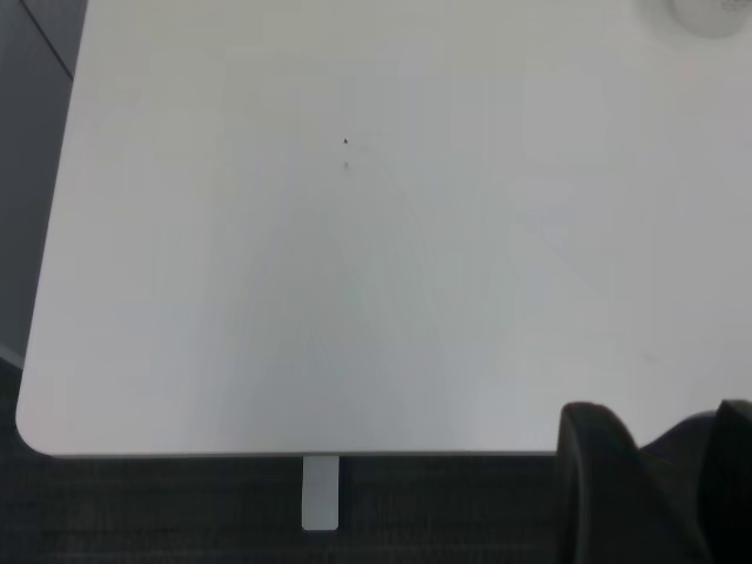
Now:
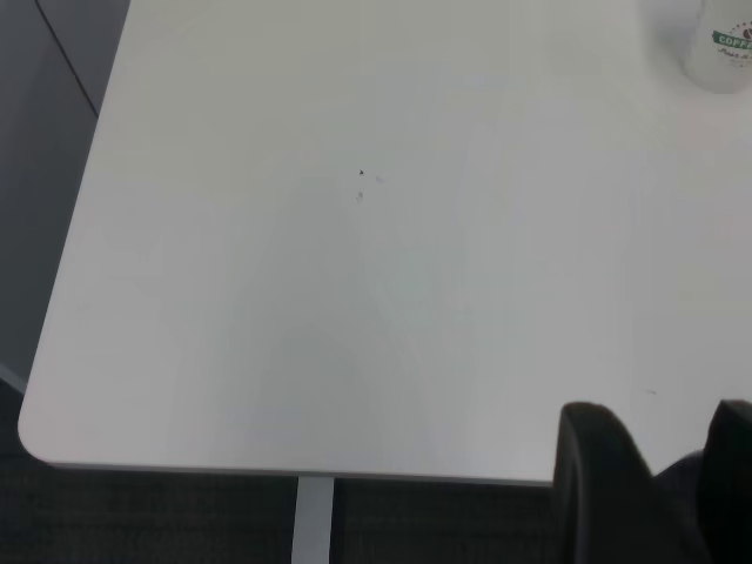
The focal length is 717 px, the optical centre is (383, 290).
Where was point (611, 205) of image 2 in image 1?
[606, 162]
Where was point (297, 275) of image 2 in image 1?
[288, 253]
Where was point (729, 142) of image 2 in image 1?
[725, 90]
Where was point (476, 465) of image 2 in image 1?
[478, 438]
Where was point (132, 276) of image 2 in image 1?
[119, 263]
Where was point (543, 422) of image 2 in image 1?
[544, 391]
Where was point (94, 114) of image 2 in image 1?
[69, 82]
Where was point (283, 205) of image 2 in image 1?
[269, 180]
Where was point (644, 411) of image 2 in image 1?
[645, 375]
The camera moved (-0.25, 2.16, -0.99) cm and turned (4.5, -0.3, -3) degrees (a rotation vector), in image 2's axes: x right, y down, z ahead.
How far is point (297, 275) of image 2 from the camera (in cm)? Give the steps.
Match in image 1: (288, 253)
Lens distortion: small
Without the rotation = (288, 253) rotated by (-4.5, 0.3, 3) degrees = (293, 305)
Shift in y = 305 − 275 = 30 px
Pixels from centre = 305 − 290 = 15 px
Depth = (focal length × move down − pixels from centre × move ahead) ÷ shift = (717 × 2.16 − 15 × (-0.99)) ÷ 30 = (1548.72 − (-14.85)) ÷ 30 = 1563.57 ÷ 30 = 52.1 cm
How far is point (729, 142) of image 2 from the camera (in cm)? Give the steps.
Match in image 1: (725, 90)
Lens distortion: small
Without the rotation = (725, 90) rotated by (-4.5, 0.3, 3) degrees = (732, 167)
Shift in y = 167 − 142 = 25 px
Pixels from centre = 167 − 290 = -123 px
Depth = (focal length × move down − pixels from centre × move ahead) ÷ shift = (717 × 2.16 − (-123) × (-0.99)) ÷ 25 = (1548.72 − 121.77) ÷ 25 = 1426.95 ÷ 25 = 57.1 cm
